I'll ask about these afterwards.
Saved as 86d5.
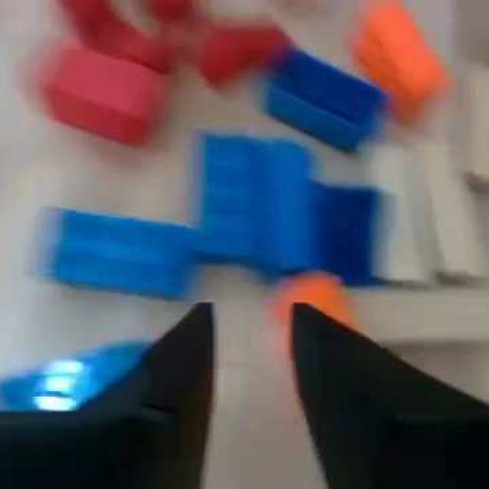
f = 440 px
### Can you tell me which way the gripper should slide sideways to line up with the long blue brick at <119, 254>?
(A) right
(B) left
(B)

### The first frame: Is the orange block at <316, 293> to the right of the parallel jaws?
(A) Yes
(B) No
(A)

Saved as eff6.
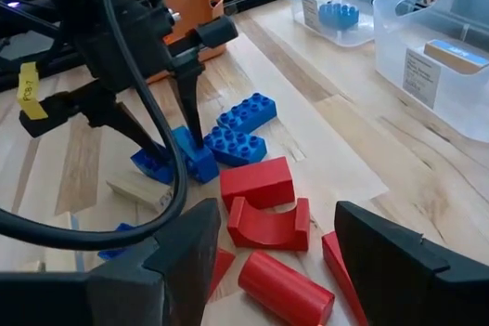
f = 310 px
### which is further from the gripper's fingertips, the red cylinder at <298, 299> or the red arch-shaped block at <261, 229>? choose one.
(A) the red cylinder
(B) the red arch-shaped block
(B)

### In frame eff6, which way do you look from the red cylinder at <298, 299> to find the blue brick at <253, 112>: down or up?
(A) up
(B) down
(A)

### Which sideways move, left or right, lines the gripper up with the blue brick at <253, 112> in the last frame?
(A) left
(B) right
(A)

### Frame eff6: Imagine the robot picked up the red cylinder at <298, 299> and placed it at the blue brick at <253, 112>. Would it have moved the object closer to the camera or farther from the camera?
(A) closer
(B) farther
(B)

